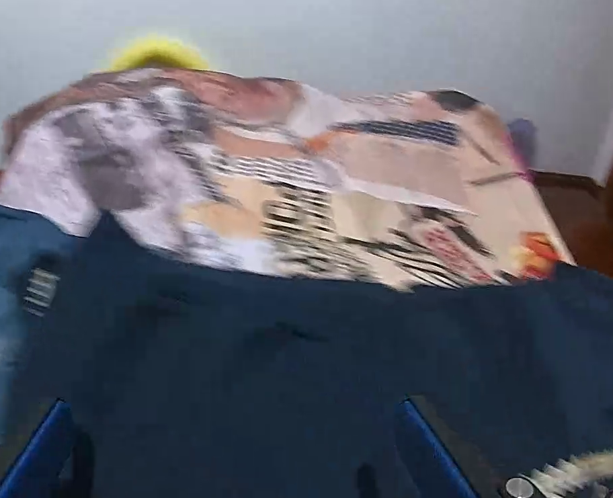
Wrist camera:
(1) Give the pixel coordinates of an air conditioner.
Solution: I can't find the air conditioner in this picture.
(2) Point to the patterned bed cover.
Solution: (x=300, y=177)
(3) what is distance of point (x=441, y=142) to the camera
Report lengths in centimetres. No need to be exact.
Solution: 56 cm.
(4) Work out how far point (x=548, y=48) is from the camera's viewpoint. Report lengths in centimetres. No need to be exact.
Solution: It's about 131 cm away.
